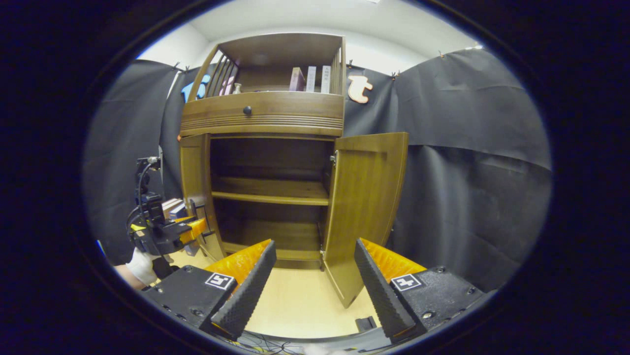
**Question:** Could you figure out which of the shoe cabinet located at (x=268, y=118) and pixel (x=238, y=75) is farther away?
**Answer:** pixel (x=238, y=75)

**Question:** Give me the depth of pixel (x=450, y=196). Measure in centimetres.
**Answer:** about 57.7 cm

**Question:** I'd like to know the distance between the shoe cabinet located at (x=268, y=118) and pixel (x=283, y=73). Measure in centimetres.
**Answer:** about 59.3 cm

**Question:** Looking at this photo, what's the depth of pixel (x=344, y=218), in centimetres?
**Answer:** about 38.3 cm

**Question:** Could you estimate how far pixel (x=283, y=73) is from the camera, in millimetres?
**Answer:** about 703 mm

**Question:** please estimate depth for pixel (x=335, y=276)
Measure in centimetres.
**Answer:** about 42.0 cm

